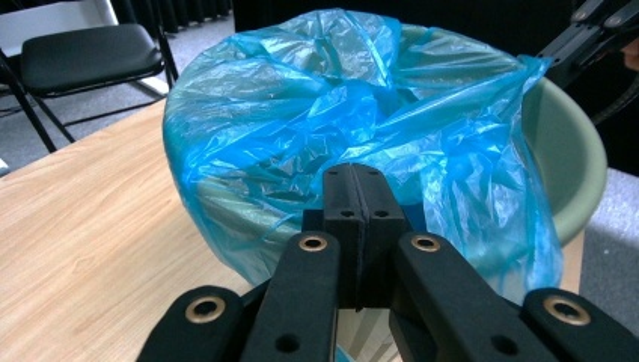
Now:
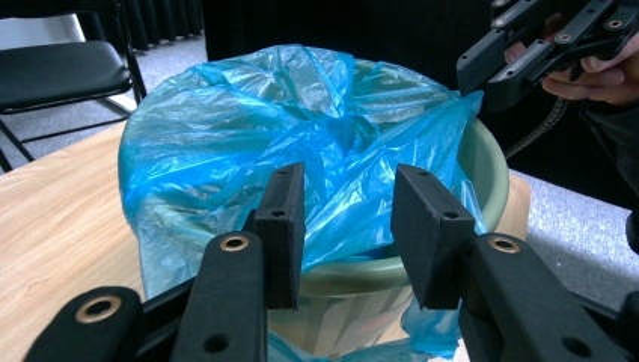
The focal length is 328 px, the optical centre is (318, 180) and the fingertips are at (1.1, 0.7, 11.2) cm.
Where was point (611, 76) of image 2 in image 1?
out of view
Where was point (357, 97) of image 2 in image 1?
[403, 69]
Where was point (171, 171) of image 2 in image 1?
[227, 144]
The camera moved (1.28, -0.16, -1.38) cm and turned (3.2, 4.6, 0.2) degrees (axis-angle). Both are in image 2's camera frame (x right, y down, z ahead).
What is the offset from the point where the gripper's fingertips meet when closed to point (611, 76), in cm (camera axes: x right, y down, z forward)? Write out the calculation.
Same point in image 1: out of view, so can't triangulate
Depth ~ 23.4 cm
Right of the camera ~ 21.1 cm
Down from the camera ~ -7.5 cm
Offset = (right, down, depth) - fingertips = (21.1, -7.5, 23.4) - (1.1, 0.7, 11.2) = (20.0, -8.2, 12.2) cm
Between the fingers? no
